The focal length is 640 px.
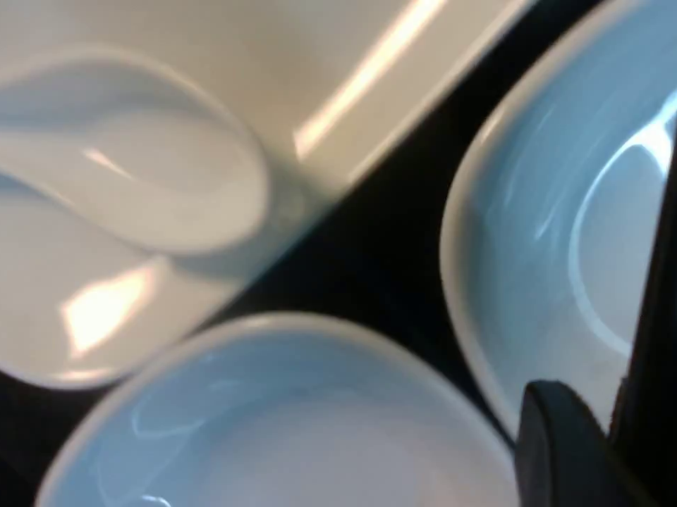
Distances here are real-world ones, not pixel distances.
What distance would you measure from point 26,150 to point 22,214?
0.053 ft

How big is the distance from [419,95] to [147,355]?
0.09 m

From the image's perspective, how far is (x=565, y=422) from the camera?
0.296 feet

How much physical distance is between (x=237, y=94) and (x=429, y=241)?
5.7 cm

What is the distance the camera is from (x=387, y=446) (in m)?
0.17

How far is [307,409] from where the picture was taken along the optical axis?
0.17 m

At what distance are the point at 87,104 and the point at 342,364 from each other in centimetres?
8.5

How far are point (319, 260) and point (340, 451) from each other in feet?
0.19

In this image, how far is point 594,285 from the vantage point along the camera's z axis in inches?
5.95

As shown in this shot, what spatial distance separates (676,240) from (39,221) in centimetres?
13.9

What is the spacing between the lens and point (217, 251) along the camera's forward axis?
14.6 cm

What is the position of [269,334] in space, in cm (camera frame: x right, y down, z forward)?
(-1.6, 1.9, 15.0)

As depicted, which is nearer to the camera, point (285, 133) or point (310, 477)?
point (285, 133)

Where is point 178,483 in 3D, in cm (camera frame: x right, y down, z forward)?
(-4.5, 6.5, 18.2)

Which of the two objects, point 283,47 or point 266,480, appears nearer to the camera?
point 283,47

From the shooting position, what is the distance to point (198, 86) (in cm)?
14.2

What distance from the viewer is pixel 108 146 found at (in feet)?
0.48

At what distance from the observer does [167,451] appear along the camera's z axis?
6.83 inches

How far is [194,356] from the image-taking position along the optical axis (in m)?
0.15

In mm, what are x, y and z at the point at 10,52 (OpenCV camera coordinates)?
(-75, -46, 150)
